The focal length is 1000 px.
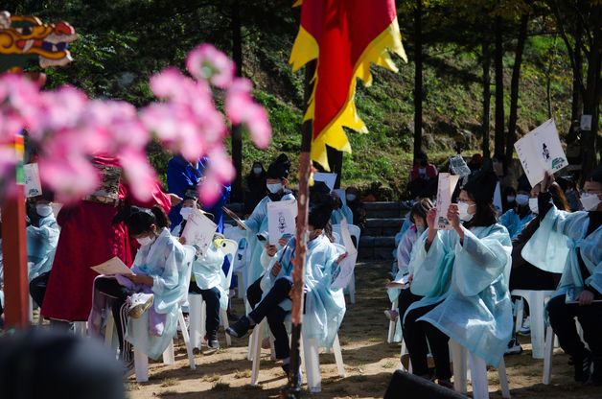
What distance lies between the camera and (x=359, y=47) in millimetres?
4254

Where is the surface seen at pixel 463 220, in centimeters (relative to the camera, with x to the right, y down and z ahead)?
(109, 14, 670)

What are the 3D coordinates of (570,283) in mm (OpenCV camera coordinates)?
(1846, 574, 6863)

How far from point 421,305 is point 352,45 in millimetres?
2751

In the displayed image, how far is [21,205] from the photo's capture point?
3.50 m

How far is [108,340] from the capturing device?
7.59 meters

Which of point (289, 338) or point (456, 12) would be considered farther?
point (456, 12)

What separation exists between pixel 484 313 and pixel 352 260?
1.43 m

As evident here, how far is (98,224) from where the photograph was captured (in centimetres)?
782

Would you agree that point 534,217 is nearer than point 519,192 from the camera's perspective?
Yes

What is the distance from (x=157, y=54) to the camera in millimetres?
16406

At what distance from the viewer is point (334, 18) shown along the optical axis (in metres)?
4.33

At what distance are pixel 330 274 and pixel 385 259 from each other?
8.89 metres

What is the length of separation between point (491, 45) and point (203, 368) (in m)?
16.0

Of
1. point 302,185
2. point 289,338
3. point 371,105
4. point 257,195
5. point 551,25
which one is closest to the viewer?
point 302,185

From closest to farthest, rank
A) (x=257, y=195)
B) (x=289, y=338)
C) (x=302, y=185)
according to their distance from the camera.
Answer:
(x=302, y=185) < (x=289, y=338) < (x=257, y=195)

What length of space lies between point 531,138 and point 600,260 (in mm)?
941

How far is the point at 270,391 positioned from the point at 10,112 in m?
4.83

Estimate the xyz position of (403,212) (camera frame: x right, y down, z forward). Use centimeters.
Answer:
(178, 23, 1747)

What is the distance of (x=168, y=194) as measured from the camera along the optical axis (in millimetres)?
8258

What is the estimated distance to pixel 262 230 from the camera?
9852 millimetres

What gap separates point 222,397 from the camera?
6809 millimetres
